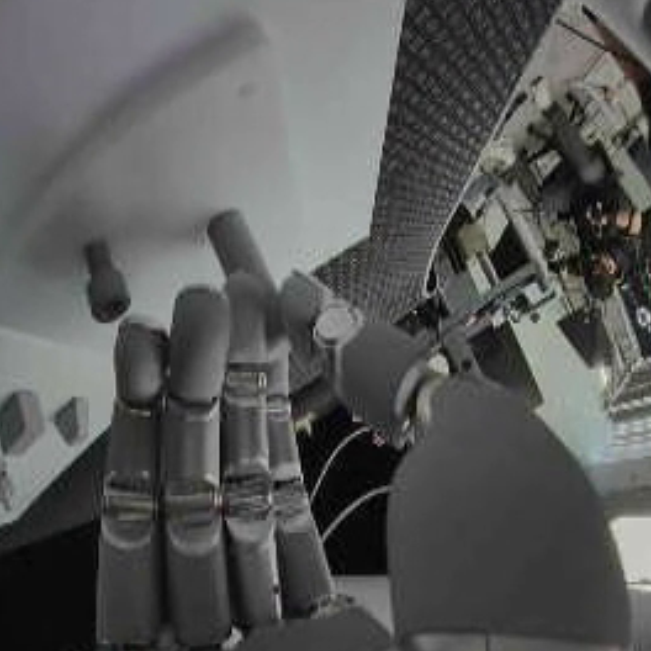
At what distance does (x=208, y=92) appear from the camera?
88 mm

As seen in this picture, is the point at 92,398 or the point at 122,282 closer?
the point at 122,282

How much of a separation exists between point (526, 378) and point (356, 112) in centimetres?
129.1

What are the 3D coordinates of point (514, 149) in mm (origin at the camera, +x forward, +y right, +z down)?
(2097, 1316, -1082)

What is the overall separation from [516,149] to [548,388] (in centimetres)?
203.6

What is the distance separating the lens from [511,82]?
6.86 inches

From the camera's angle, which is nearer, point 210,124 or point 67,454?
point 210,124

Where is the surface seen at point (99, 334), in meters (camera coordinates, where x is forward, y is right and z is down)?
(0.139, -0.107, -0.002)

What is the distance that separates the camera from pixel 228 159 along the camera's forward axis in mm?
114

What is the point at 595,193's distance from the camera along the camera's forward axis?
189.0 cm

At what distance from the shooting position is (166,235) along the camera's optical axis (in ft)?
0.40

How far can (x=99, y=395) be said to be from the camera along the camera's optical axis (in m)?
0.18

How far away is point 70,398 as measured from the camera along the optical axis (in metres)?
0.15

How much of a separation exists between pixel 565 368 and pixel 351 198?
12.110ft

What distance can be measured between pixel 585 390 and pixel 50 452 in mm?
3972

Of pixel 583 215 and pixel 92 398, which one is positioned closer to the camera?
pixel 92 398

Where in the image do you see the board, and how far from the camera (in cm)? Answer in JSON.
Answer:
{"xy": [186, 149], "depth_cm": 9.9}

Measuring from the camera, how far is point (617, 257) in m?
1.94
